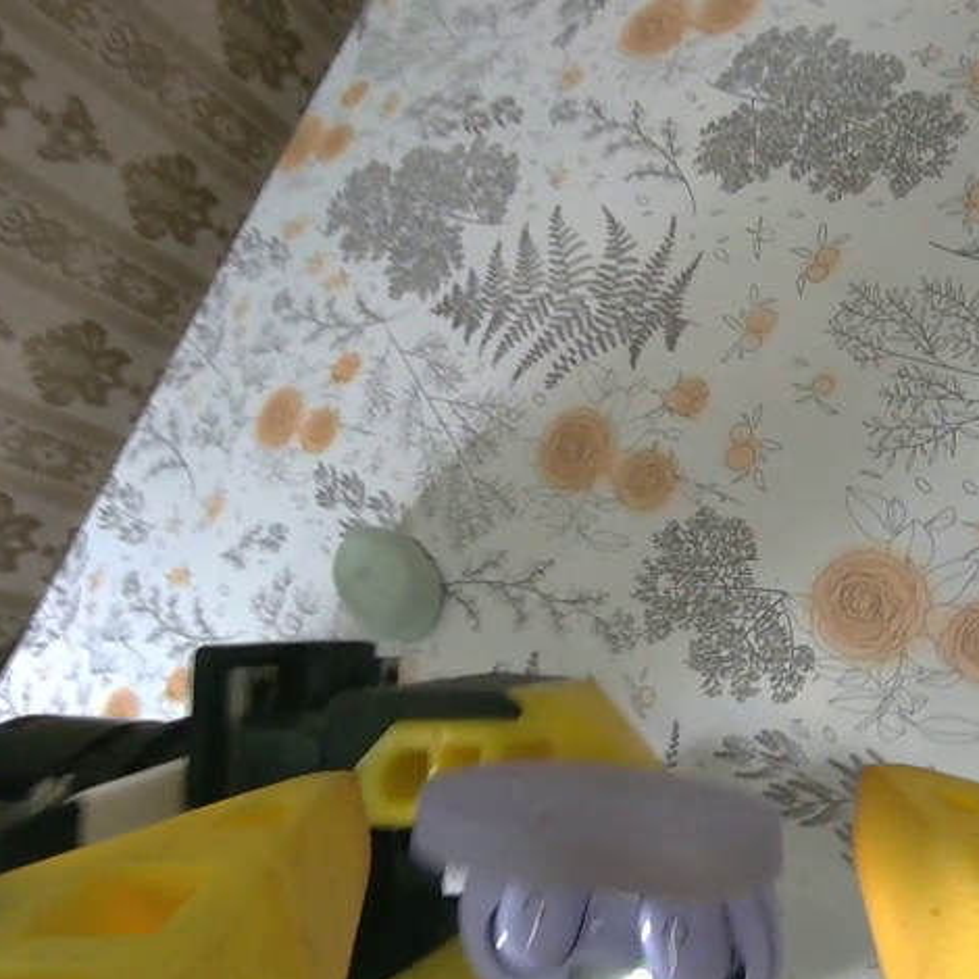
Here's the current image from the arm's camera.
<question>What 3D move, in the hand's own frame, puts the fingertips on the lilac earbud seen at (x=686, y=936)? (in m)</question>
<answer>0.013 m to the right, 0.051 m down and 0.021 m forward</answer>
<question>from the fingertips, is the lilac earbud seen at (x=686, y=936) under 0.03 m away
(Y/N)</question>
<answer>N</answer>
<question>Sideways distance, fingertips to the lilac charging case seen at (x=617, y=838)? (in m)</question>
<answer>0.001 m to the right</answer>
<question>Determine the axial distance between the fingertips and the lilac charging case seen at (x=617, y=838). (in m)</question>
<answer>0.012 m</answer>
